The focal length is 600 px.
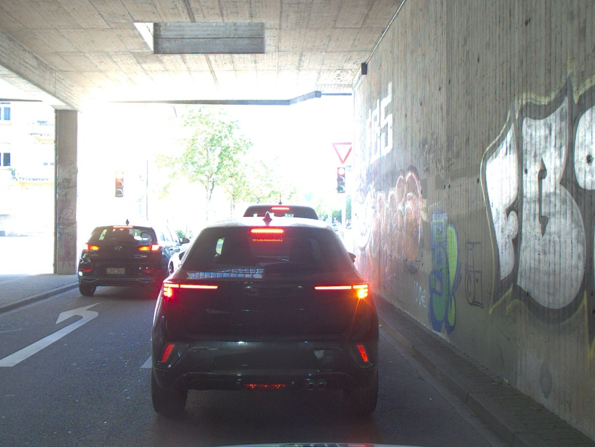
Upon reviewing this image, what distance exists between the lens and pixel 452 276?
7.27m

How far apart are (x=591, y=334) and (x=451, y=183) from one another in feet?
11.1

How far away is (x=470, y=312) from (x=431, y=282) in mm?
1678

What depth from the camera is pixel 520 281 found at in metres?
5.38

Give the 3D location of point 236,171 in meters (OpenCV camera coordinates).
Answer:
(-6.25, -5.04, 61.66)

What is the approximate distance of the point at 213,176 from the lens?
57.7 metres

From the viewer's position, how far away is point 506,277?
18.6ft

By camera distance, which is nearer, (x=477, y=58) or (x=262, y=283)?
(x=262, y=283)

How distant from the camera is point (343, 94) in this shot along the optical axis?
1679cm

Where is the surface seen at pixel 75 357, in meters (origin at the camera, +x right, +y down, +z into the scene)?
(-2.47, 1.42, 6.69)

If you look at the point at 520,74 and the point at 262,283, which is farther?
the point at 520,74

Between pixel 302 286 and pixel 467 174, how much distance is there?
3.39m

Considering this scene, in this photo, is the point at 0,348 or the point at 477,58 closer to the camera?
the point at 477,58

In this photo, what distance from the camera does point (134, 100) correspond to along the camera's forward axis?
1726 centimetres

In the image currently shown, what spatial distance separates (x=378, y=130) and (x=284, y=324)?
8472 mm

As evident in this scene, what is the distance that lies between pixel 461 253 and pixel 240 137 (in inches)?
2019

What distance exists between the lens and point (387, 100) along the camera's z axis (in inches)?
445

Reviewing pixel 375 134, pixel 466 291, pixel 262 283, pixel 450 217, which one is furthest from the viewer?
pixel 375 134

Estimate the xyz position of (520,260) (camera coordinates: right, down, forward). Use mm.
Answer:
(1992, 310, 5363)

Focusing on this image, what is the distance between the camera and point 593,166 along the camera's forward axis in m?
4.15

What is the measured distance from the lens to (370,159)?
1331cm

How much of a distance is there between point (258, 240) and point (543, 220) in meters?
2.34

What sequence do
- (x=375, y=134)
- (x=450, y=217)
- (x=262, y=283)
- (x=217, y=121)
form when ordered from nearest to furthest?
(x=262, y=283) < (x=450, y=217) < (x=375, y=134) < (x=217, y=121)
